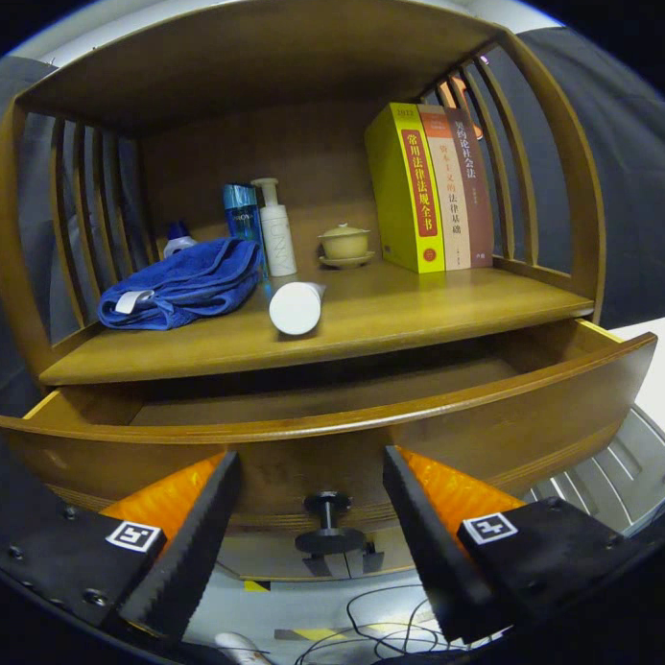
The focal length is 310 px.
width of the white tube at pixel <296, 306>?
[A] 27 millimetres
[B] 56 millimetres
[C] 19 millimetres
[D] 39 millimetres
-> [D] 39 millimetres
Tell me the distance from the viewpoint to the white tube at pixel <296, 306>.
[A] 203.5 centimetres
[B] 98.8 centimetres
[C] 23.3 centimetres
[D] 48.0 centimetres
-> [C] 23.3 centimetres
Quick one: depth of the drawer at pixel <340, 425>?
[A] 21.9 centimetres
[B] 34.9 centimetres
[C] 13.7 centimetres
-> [C] 13.7 centimetres
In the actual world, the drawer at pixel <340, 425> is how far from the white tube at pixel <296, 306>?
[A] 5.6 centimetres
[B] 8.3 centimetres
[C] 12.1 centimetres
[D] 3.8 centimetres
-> [C] 12.1 centimetres
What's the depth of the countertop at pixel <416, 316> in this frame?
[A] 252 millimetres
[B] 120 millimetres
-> [A] 252 millimetres
